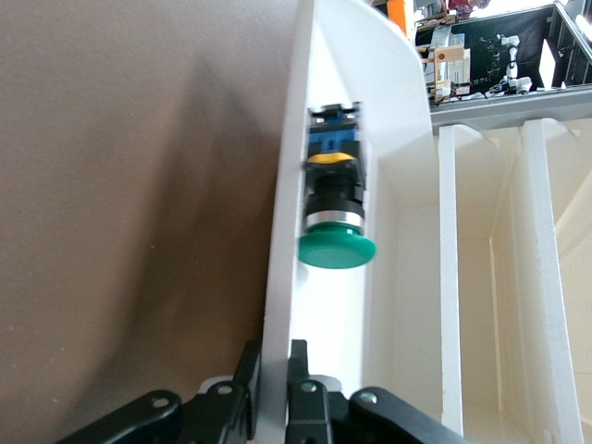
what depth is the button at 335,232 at 16.1 cm
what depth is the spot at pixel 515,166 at 32.9 cm
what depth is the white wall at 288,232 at 15.4 cm
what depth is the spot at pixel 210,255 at 26.0 cm
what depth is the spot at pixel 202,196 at 25.0 cm
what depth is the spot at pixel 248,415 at 12.4 cm
